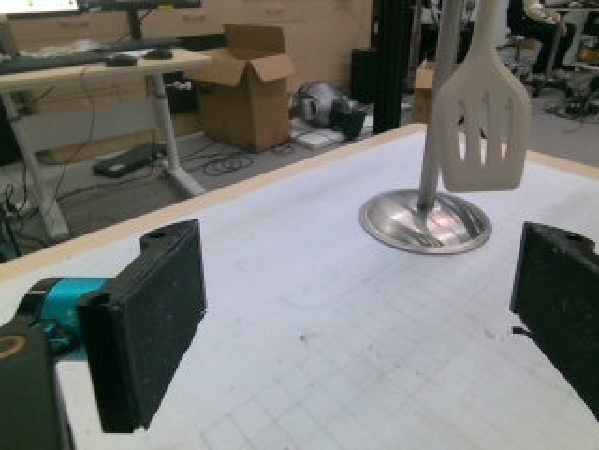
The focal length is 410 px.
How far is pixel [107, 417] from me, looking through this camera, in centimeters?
about 6.6 cm

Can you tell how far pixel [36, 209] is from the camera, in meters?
about 1.809 m

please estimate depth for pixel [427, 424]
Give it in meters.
about 0.249 m

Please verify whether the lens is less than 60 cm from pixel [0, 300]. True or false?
true

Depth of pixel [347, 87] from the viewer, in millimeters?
about 3335 mm

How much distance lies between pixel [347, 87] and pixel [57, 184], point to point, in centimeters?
about 226.0 cm

